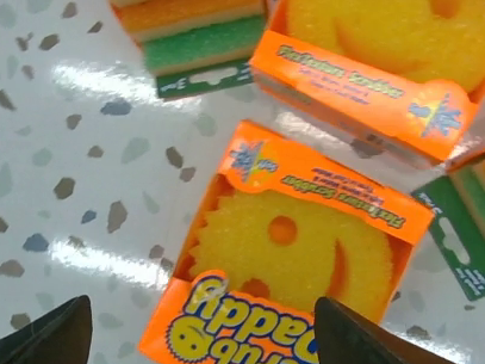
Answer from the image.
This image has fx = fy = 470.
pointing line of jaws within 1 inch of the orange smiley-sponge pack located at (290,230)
Nope
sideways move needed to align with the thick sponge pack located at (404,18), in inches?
Right: 3.5 inches
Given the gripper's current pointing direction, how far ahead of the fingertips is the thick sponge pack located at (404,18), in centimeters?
13.0 centimeters
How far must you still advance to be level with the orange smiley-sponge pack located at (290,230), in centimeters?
7.5 centimeters
